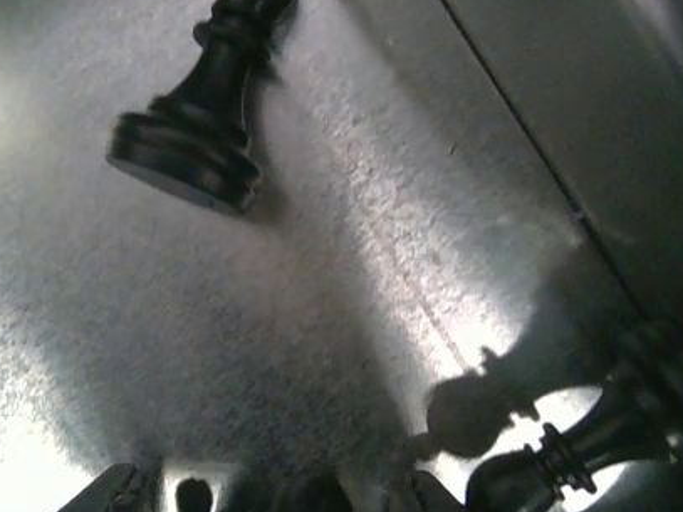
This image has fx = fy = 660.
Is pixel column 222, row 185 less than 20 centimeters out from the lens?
Yes
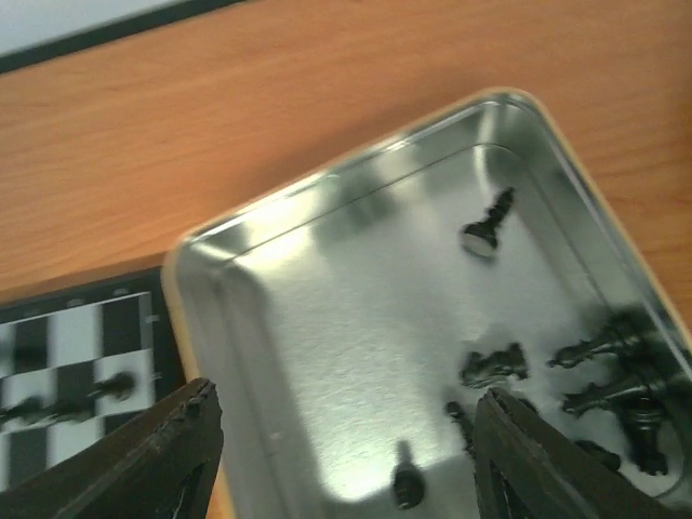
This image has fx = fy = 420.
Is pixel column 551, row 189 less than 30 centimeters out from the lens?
Yes
